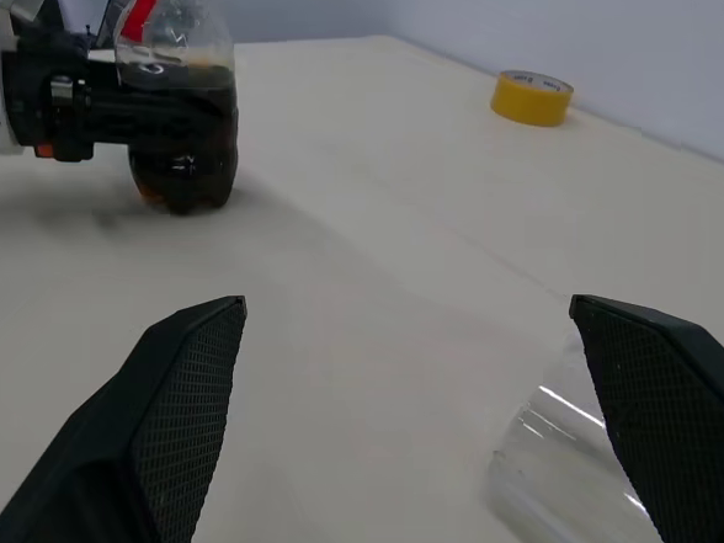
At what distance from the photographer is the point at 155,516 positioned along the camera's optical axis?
62 millimetres

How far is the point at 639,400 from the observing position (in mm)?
79

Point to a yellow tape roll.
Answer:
[532, 96]

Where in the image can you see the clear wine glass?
(563, 468)

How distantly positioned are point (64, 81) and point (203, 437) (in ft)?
0.77

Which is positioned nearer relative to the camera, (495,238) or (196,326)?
(196,326)

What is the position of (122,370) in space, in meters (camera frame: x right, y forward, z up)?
(-0.034, 0.068, -0.014)

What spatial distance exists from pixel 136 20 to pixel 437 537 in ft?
0.93

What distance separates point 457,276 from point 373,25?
68.1cm

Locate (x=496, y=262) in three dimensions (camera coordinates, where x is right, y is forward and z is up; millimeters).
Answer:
(88, 316, 6)

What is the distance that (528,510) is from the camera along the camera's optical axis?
0.607 feet

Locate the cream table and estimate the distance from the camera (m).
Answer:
(378, 216), 0.343 m

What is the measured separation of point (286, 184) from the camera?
0.36m

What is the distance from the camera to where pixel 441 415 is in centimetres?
21.5

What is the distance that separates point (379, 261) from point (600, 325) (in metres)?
0.21

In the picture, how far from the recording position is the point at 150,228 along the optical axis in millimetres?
293

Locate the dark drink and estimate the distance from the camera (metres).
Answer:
(206, 176), 0.295 metres

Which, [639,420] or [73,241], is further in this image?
[73,241]

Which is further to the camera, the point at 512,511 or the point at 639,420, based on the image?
the point at 512,511

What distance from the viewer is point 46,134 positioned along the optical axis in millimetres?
246

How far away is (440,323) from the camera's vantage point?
10.32 inches
